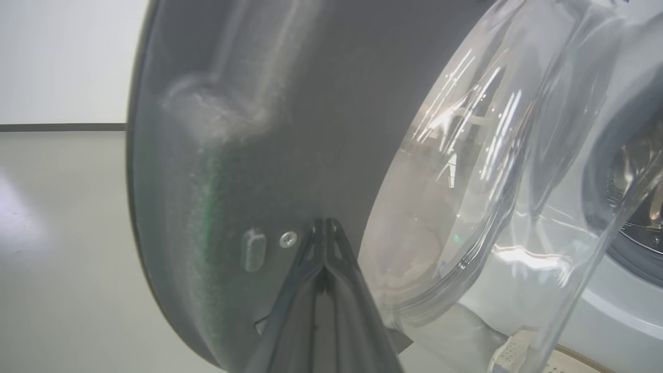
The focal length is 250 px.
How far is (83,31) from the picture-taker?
1.040 m

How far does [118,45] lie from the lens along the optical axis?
43.36 inches

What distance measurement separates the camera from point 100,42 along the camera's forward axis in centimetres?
107.7

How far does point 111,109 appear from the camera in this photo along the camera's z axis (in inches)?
48.93

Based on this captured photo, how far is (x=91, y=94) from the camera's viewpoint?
118.8cm

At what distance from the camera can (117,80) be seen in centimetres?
117.6

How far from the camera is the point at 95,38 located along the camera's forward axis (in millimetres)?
1066

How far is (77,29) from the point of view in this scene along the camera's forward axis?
1023 millimetres
